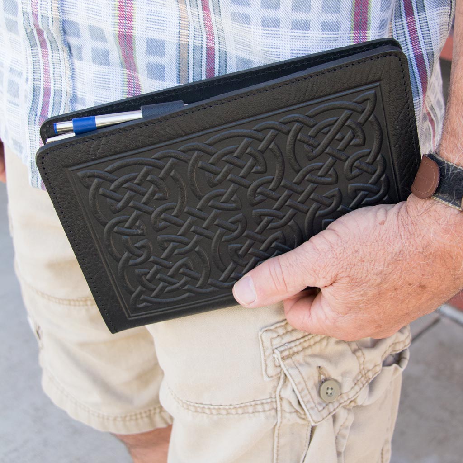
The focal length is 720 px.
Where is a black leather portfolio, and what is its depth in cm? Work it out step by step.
Pixel: (228, 175)
Opposite edges: (72, 245), (411, 95)
Size in the image = sqrt((411 - 72)^2 + (245 - 95)^2) = 371 px
Real size ≈ 24.3 cm
Distance from the camera = focal length * real size / size in the image = 720 * 24.3 / 371 = 47.2 cm
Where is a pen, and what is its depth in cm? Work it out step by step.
Pixel: (114, 118)
Opposite edges: (54, 130), (183, 104)
Size in the image = sqrt((183 - 54)^2 + (130 - 104)^2) = 132 px
Real size ≈ 8.4 cm
Distance from the camera = focal length * real size / size in the image = 720 * 8.4 / 132 = 45.8 cm
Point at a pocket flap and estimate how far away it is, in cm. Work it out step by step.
Pixel: (334, 366)
Opposite edges: (290, 380), (408, 345)
Size in the image = sqrt((408 - 290)^2 + (380 - 345)^2) = 123 px
Real size ≈ 8.6 cm
Distance from the camera = focal length * real size / size in the image = 720 * 8.6 / 123 = 50.3 cm
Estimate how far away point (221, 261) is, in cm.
49.5
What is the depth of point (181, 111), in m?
0.452
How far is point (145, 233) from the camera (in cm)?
48.4
